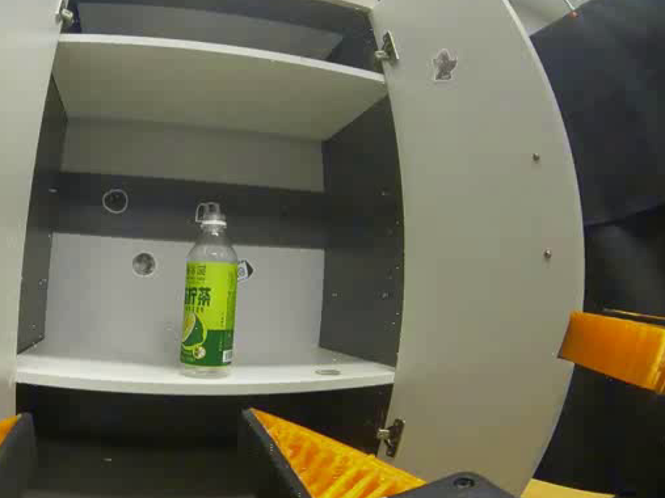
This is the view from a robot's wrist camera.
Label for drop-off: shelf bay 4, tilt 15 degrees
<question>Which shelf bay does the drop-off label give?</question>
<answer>The drop-off label gives shelf bay 4.</answer>
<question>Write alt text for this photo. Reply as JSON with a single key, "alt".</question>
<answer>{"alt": "A clear bottle with a green label on a white shelf in an open cabinet, seen past an orange and black gripper."}</answer>
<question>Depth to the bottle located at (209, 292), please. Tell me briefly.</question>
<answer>Relative to the camera, the bottle located at (209, 292) sits at a depth of 16.8 inches.</answer>
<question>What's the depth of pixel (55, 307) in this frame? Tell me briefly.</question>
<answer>Looking through the camera, pixel (55, 307) is about 21.3 inches away.</answer>
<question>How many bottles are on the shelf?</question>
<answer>Just one.</answer>
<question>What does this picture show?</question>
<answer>A bottle with a green and yellow label stands on a white shelf inside an open cabinet, with parts of an orange and black gripper at the edge of the view.</answer>
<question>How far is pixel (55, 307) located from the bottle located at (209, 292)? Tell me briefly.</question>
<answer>As the crow flies, pixel (55, 307) to the bottle located at (209, 292) is 12.3 inches.</answer>
